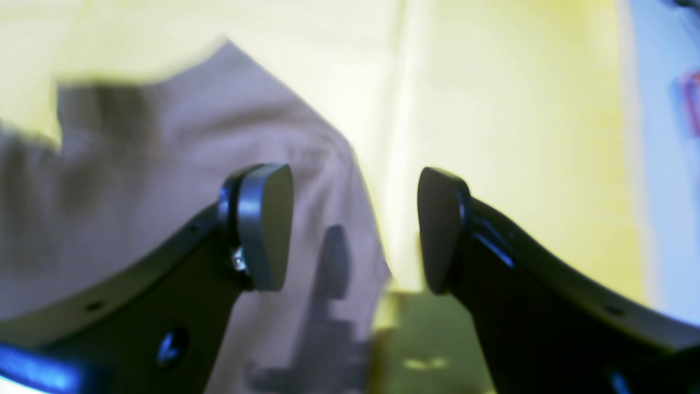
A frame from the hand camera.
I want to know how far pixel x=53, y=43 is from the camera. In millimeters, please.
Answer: 212
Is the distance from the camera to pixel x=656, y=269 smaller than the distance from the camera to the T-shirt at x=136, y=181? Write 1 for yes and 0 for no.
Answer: 0
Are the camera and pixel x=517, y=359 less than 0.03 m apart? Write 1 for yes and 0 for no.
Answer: 0
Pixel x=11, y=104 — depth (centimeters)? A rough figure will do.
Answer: 20
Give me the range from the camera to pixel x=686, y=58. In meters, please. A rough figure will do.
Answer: 0.33
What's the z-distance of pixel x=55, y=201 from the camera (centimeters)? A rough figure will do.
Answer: 20
